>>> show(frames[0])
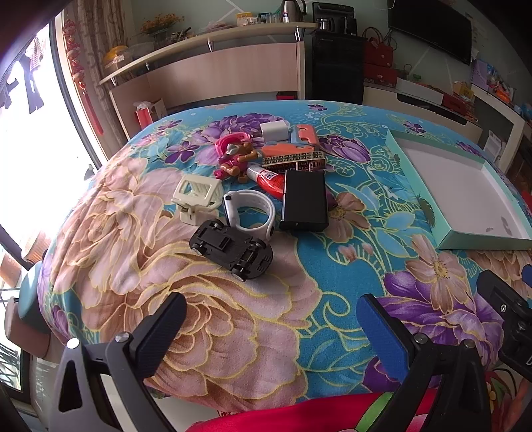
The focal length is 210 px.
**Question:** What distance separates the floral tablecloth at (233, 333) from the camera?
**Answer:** about 5.6 inches

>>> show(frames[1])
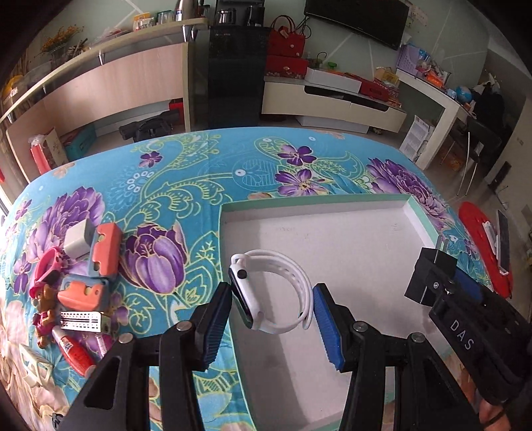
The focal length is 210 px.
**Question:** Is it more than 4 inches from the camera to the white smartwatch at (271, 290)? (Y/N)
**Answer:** Y

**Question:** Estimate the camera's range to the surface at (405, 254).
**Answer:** about 9.3 inches

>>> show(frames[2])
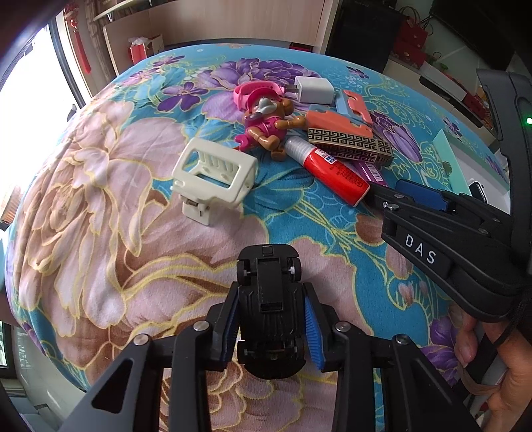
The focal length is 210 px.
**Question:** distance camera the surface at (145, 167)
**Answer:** about 5.8 inches

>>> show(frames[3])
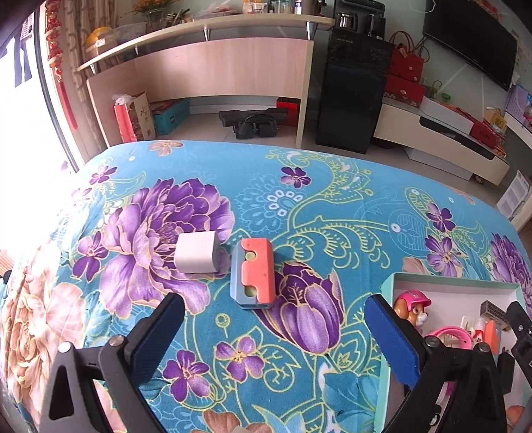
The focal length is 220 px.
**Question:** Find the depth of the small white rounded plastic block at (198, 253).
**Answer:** about 8.1 inches

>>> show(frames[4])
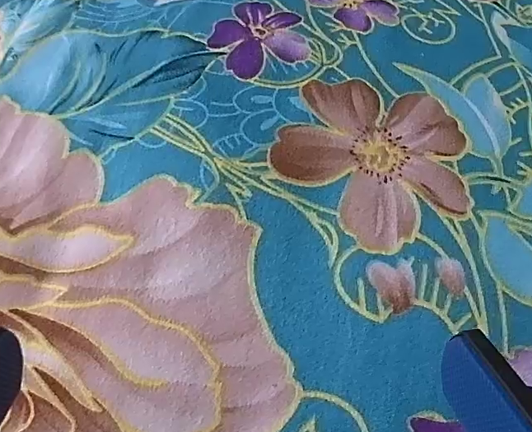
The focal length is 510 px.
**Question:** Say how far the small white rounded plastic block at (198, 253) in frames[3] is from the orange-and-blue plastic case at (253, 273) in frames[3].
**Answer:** about 2.4 inches

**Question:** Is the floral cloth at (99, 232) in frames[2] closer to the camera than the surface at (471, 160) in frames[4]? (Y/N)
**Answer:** Y

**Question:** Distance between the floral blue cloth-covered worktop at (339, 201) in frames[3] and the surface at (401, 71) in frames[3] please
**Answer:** about 52.1 inches

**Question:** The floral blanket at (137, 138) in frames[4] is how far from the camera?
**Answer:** about 7.8 inches

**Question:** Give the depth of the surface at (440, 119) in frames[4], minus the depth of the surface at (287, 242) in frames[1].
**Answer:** -1.3 inches

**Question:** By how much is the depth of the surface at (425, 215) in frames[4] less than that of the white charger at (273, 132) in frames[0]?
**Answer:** 5.1 inches

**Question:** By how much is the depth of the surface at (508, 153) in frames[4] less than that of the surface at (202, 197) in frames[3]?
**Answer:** 4.1 inches

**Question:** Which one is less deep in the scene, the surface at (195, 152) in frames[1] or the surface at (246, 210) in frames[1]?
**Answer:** the surface at (246, 210) in frames[1]

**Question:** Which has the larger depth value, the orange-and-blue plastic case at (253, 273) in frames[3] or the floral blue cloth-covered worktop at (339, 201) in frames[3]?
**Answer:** the floral blue cloth-covered worktop

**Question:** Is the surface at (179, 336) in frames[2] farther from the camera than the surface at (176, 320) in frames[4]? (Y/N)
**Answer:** N

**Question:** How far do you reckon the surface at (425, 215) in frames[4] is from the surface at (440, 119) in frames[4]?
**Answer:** about 1.8 inches

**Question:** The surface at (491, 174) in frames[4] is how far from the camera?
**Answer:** about 7.1 inches

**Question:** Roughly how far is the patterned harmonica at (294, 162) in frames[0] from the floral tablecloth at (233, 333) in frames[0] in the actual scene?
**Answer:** about 7.7 inches

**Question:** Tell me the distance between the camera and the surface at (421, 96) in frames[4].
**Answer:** about 7.9 inches

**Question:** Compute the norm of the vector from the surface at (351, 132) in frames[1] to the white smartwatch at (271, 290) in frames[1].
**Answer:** about 66.8 inches

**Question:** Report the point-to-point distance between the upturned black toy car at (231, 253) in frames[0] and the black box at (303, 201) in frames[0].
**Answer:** about 3.0 inches

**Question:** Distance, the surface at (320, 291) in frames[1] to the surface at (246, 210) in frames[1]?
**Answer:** about 5.6 inches

